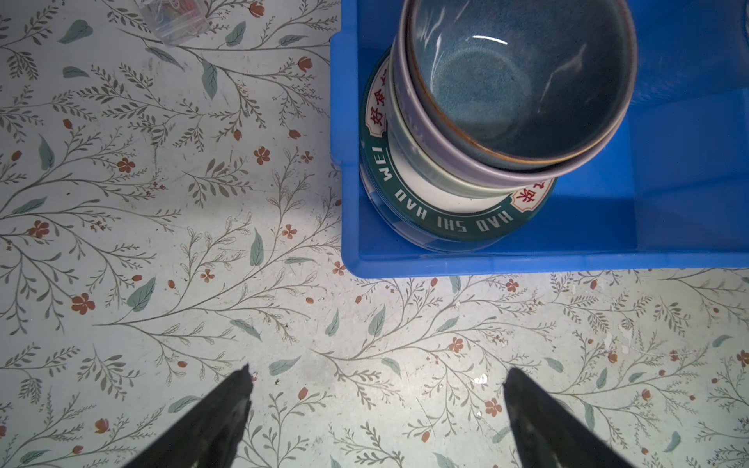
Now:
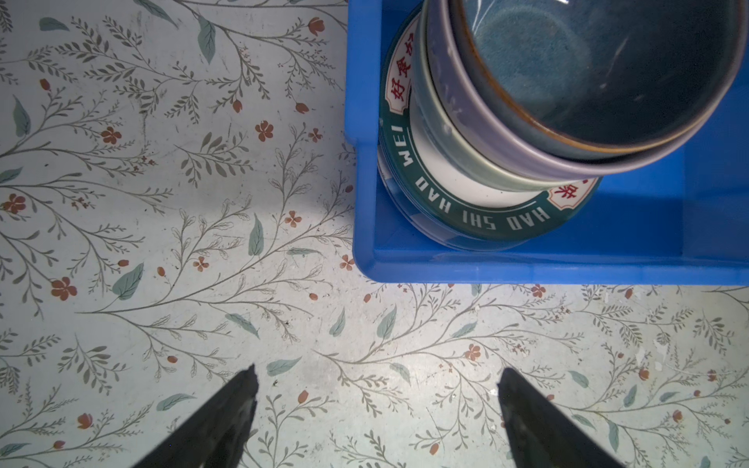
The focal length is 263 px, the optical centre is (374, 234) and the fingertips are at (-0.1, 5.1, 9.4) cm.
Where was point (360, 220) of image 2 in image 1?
[346, 227]
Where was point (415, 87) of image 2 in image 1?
[389, 114]
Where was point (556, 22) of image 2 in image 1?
[502, 59]
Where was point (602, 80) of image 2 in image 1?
[538, 105]
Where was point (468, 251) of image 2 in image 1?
[446, 252]
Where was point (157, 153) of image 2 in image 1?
[167, 179]
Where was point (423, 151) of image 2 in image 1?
[401, 167]
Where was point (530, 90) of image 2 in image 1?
[485, 114]
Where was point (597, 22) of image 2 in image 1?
[534, 57]
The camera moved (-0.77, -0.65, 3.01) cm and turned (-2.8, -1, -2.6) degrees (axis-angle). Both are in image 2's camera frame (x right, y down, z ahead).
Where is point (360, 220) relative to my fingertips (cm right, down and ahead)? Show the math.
Same point in image 1: (346, 227)
Lens distortion: small
With the camera's turn undone = (346, 227) rotated by (2.8, 1, 2.6) degrees = (351, 213)
Parallax in x = 351 − 360 = -9 px, too small to triangulate
Depth by eye ≈ 15.0 cm
Right of the camera = (x − centre x) × depth / focal length = (360 − 374) × 15.0 / 263 = -0.8 cm
Down from the camera = (y − centre y) × depth / focal length = (220 − 234) × 15.0 / 263 = -0.8 cm
Offset = (right, down, depth) − fingertips = (-0.8, -0.8, 15.0) − (-0.1, 5.1, 9.4) = (-0.7, -5.9, 5.6) cm
Would the fingertips close on that exact spot? no
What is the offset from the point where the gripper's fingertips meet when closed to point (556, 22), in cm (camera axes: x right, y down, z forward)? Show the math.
Same point in image 1: (502, 59)
Lens distortion: small
With the camera's turn undone = (502, 59) rotated by (2.8, 1, 2.6) degrees = (521, 45)
Parallax in x = 521 − 556 = -35 px
Pixels from centre = 521 − 374 = 147 px
Depth = (focal length × move right − pixels from centre × move ahead) / parallax = (263 × (-0.77) − 147 × 3.01) / (-35) = (-202.51 − 442.47) / (-35) = -644.98 / (-35) = 18.4 cm
Right of the camera ≈ 12.7 cm
Down from the camera ≈ -13.9 cm
Offset = (right, down, depth) − fingertips = (12.7, -13.9, 18.4) − (-0.1, 5.1, 9.4) = (12.8, -19.0, 9.0) cm
Would the fingertips close on that exact spot? no
